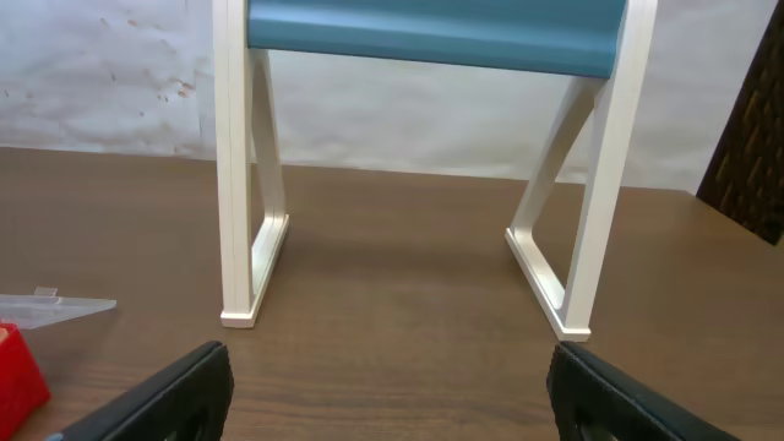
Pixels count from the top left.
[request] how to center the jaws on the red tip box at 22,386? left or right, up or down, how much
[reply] Left by 224 millimetres and down by 125 millimetres.
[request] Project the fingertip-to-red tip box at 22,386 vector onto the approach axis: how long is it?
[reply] 91 millimetres.
